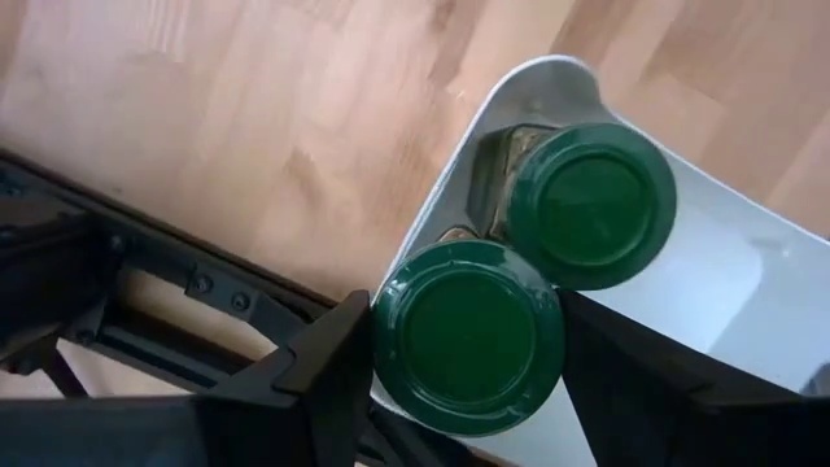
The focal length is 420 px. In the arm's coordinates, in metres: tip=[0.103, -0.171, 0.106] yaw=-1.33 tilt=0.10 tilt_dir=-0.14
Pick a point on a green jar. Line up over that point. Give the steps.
Green jar: pixel (470, 335)
Going straight down, the gripper lands at: (457, 311)
Error right in the image ~ 0.001 m
Error up in the image ~ 0.004 m
Image right, in the arm's axes = (cos(yaw), sin(yaw)) = (cos(-1.33), sin(-1.33)) = (0.238, -0.971)
Image up, in the arm's axes = (-sin(yaw), cos(yaw)) = (0.971, 0.238)
Move = error right * image right + error up * image up = 0.001 * (0.238, -0.971) + 0.004 * (0.971, 0.238) = (0.004, 0.000) m
Goal = tip + move = (0.103, -0.171) + (0.004, 0.000) = (0.107, -0.171) m
Distance to move = sqrt(0.004**2 + 0.000**2) = 0.004 m
Lined up to begin with (within 0.02 m)? 0.004 < 0.02, so yes
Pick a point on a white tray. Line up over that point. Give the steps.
White tray: pixel (728, 280)
Going straight down, the gripper lands at: (457, 311)
Error right in the image ~ 0.165 m
Error up in the image ~ -0.035 m (as if seen from straight overhead; perspective puts the point's pixel above the landing spot)
Image right, in the arm's axes = (cos(yaw), sin(yaw)) = (cos(-1.33), sin(-1.33)) = (0.238, -0.971)
Image up, in the arm's axes = (-sin(yaw), cos(yaw)) = (0.971, 0.238)
Move = error right * image right + error up * image up = 0.165 * (0.238, -0.971) + (-0.035) * (0.971, 0.238) = (0.005, -0.169) m
Goal = tip + move = (0.103, -0.171) + (0.005, -0.169) = (0.108, -0.340) m
Distance to move = sqrt(0.005**2 + (-0.169)**2) = 0.169 m
Lined up to begin with (within 0.02 m)? 0.169 >= 0.02, so no
